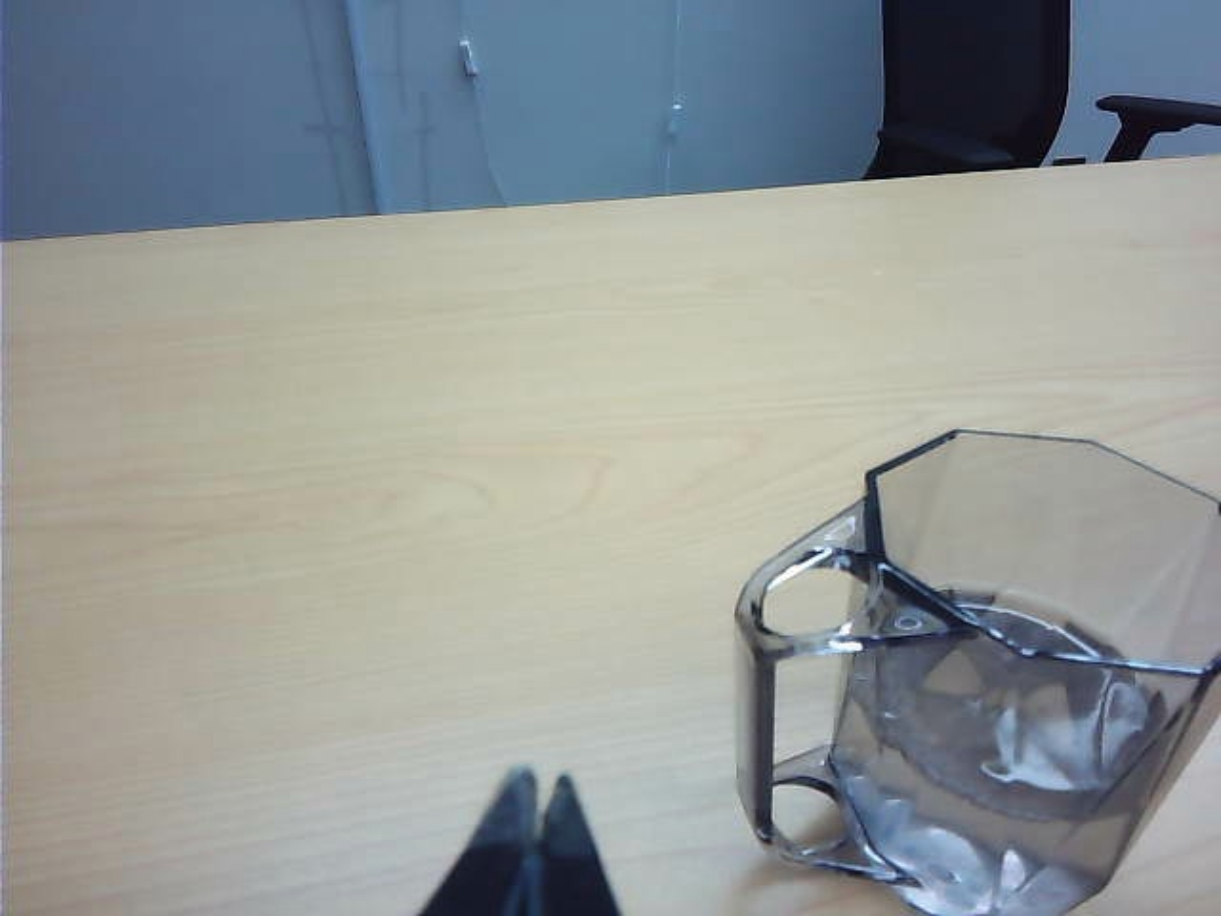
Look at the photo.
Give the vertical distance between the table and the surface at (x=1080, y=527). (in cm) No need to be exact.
Roughly 9 centimetres.
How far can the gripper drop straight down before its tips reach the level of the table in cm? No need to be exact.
Roughly 13 centimetres.
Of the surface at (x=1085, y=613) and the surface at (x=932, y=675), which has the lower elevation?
The surface at (x=1085, y=613).
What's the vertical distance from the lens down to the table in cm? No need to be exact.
Roughly 21 centimetres.
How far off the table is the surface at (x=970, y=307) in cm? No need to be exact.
Roughly 0 centimetres.
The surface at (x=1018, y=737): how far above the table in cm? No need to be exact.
Roughly 8 centimetres.
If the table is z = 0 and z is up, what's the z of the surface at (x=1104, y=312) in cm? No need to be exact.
Roughly 0 centimetres.
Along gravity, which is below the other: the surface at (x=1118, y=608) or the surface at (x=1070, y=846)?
The surface at (x=1070, y=846).
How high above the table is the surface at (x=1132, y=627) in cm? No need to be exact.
Roughly 7 centimetres.
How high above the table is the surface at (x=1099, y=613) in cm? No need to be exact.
Roughly 7 centimetres.
